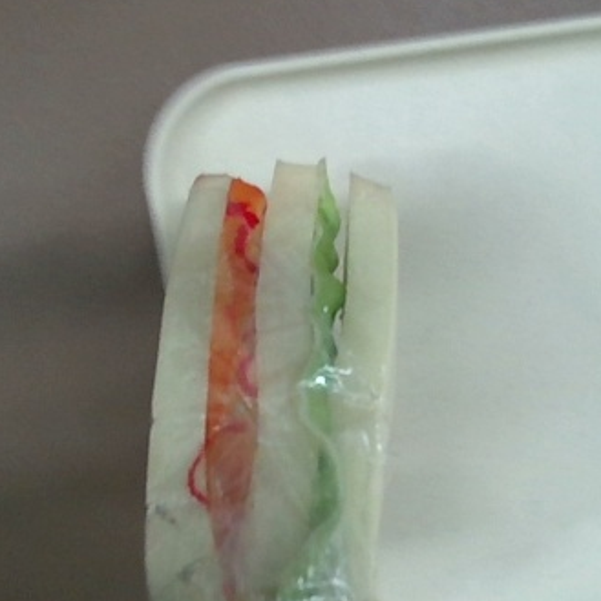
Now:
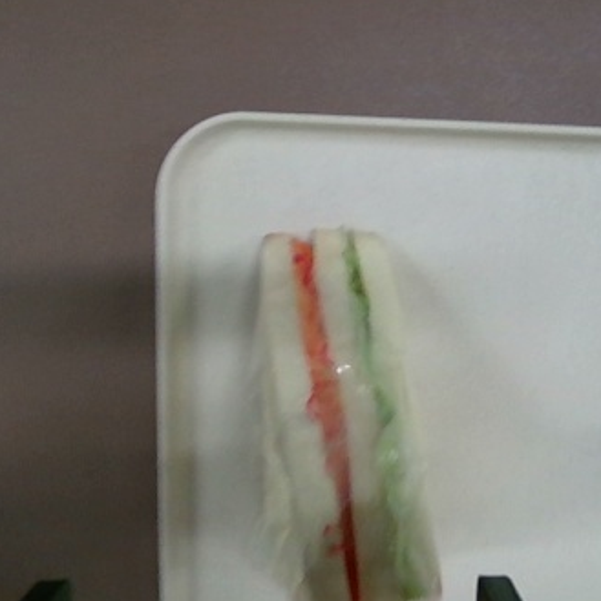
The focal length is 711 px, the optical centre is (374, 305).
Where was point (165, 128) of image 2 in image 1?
[149, 102]
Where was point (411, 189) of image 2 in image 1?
[467, 123]
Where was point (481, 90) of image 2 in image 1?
out of view
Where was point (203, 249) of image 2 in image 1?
hidden
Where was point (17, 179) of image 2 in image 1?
out of view
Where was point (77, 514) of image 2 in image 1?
[136, 573]
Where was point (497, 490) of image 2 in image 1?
out of view
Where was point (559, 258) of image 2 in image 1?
out of view
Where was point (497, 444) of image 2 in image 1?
out of view
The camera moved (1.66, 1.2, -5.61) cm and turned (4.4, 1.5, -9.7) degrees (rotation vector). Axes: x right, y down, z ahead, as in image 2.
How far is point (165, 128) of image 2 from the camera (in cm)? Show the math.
Same point in image 1: (149, 102)
Lens distortion: small
With the camera's turn undone = (149, 102) rotated by (-4.4, -1.5, 9.7) degrees = (166, 122)
Shift in y = 122 - 128 = -6 px, too small to triangulate
Depth ≈ 28.8 cm
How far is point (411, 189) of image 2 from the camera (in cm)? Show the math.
Same point in image 1: (467, 123)
Lens distortion: small
With the camera's turn undone = (467, 123) rotated by (-4.4, -1.5, 9.7) degrees = (471, 197)
Shift in x = 471 - 411 = 60 px
Pixels from centre = 471 - 374 = 97 px
Depth = (focal length * move right - pixels from centre * move ahead) / shift = (711 * 1.66 - 97 * (-5.61)) / 60 = (1180.26 - (-544.17)) / 60 = 1724.43 / 60 = 28.7 cm
